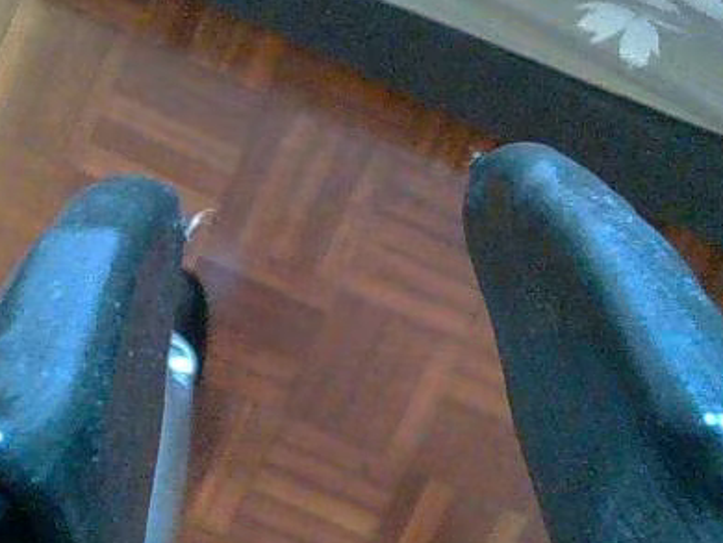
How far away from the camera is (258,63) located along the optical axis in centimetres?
62.9

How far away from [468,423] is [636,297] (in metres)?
0.642

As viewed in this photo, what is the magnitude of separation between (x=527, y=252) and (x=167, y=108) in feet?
1.945

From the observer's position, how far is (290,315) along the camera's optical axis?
2.175 feet

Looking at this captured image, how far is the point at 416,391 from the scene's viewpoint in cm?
67.9

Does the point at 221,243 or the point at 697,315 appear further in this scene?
the point at 221,243

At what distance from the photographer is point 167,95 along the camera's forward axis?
0.627m

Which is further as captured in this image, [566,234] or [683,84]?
[683,84]

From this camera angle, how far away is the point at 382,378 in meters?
0.676

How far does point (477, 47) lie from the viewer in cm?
47.1

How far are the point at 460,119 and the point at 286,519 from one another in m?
0.394

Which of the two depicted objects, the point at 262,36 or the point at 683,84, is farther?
the point at 262,36

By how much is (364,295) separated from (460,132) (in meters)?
0.164

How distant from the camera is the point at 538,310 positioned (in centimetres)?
8.0

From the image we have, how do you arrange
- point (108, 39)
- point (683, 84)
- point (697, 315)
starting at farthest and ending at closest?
point (108, 39) → point (683, 84) → point (697, 315)

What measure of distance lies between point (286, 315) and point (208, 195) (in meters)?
0.126

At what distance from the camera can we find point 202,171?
0.640m

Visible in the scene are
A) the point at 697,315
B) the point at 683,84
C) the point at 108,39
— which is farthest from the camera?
the point at 108,39

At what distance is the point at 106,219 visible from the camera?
73 millimetres

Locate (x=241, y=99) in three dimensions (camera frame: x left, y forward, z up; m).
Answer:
(0.103, 0.633, 0.146)

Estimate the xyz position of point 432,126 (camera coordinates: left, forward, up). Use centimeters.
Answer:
(-5.9, 64.8, 12.4)

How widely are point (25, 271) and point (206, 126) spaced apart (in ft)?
1.936

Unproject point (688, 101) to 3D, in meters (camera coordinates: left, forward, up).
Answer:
(-0.179, 0.423, 0.094)
